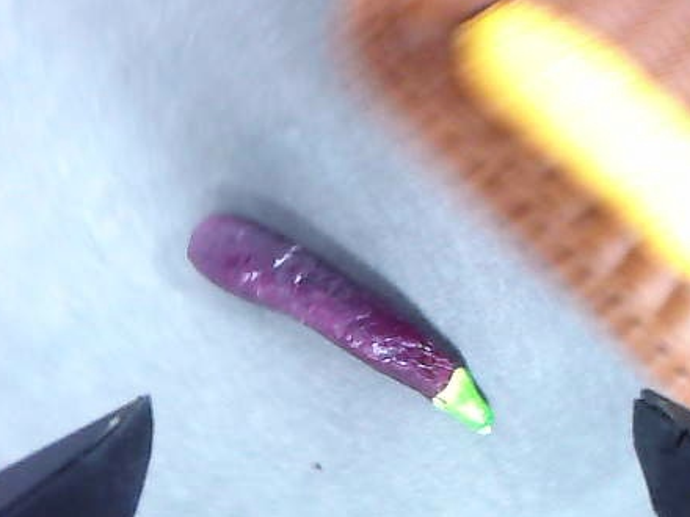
the yellow vegetable at column 621, row 138 distance from viewpoint - 26.4 cm
larger camera distance pixel column 544, row 296 or pixel column 29, row 144 - pixel column 29, row 144
depth of pixel column 188, row 50 - 42.1 cm
camera-to-pixel column 49, row 334 distance - 40.0 cm
pixel column 585, row 16 vs pixel column 374, row 157 nearer - pixel column 585, row 16
distance camera to pixel column 326, row 249 - 37.9 cm
